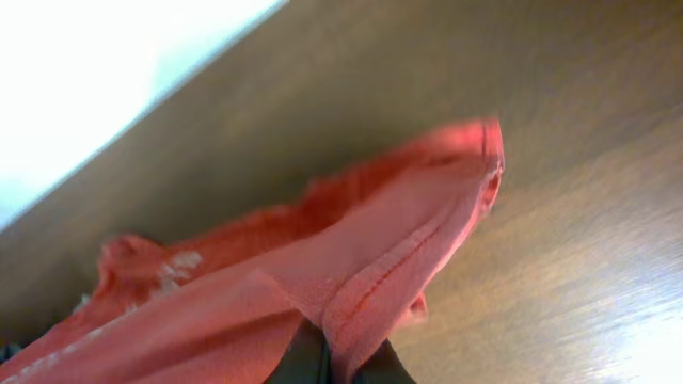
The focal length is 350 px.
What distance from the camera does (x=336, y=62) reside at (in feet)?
1.555

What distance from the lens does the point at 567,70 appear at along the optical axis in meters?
0.371

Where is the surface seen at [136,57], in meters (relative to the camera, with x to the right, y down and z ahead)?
(-0.298, -0.197, 0.505)

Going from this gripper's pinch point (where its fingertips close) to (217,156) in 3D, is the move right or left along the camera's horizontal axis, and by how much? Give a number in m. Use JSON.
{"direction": "left", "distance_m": 0.186}

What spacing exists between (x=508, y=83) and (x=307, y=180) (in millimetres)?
270

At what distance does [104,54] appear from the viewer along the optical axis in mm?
480

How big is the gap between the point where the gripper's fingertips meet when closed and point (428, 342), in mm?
343

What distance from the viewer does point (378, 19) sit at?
458 millimetres

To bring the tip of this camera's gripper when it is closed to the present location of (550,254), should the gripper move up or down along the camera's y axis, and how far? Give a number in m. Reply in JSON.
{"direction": "down", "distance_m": 0.031}

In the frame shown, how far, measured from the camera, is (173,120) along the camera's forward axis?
1.884 feet

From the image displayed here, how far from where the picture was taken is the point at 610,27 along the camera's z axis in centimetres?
36.0

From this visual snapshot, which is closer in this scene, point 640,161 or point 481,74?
point 640,161

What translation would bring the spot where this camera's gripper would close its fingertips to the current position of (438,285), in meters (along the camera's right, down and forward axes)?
(0.114, 0.073, 0.300)

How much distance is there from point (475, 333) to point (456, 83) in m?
0.286

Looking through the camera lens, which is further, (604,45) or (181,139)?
(181,139)

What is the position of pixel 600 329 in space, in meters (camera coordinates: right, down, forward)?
(0.257, 0.136, 0.336)

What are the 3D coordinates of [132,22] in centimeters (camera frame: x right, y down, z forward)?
(-27.4, -22.4, 45.6)

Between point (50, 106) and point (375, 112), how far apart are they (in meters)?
0.486

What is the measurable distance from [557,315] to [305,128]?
0.367 meters

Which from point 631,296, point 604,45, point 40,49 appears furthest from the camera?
point 40,49

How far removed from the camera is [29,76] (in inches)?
18.14

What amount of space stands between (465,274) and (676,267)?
186 millimetres

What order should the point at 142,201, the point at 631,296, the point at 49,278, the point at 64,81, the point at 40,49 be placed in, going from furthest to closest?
1. the point at 49,278
2. the point at 142,201
3. the point at 64,81
4. the point at 40,49
5. the point at 631,296

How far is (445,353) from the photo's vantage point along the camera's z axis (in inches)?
15.12

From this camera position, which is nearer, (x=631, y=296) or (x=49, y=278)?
(x=631, y=296)

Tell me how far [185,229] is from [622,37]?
23.88 inches

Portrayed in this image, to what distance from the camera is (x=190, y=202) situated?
1.776 feet
